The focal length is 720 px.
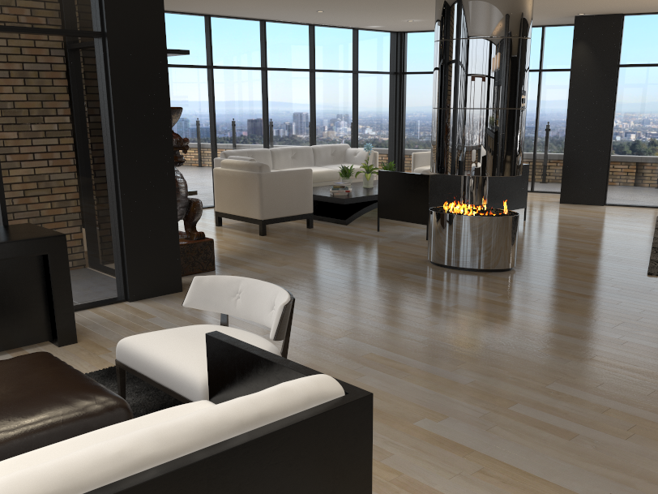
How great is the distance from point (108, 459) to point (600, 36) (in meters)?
10.6

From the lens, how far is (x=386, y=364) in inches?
171

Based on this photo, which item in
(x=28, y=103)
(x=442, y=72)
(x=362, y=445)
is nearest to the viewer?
(x=362, y=445)

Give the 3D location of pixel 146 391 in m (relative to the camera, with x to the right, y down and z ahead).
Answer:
(-1.01, 0.80, 3.93)

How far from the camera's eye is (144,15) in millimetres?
5551

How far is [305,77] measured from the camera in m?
11.9

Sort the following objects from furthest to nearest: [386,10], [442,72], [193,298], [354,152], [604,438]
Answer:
[354,152], [386,10], [442,72], [193,298], [604,438]

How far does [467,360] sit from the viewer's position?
440cm

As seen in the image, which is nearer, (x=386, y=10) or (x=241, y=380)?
(x=241, y=380)

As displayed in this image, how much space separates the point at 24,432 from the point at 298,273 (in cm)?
428

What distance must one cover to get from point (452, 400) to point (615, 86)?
27.1 ft

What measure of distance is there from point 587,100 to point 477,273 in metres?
5.36

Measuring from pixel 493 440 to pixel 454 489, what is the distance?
520 mm

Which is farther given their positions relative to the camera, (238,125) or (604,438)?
(238,125)

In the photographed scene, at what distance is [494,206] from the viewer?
6.75 m

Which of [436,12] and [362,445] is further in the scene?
[436,12]

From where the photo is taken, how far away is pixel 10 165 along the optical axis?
5124 millimetres

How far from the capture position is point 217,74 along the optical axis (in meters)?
10.8

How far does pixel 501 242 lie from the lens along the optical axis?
6642mm

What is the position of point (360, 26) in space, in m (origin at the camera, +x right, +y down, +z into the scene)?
(0.52, -3.64, 12.19)

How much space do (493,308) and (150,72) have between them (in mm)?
3216

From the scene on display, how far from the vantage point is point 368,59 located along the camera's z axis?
41.9ft

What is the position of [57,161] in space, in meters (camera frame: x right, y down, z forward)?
(-1.99, -0.62, 5.35)
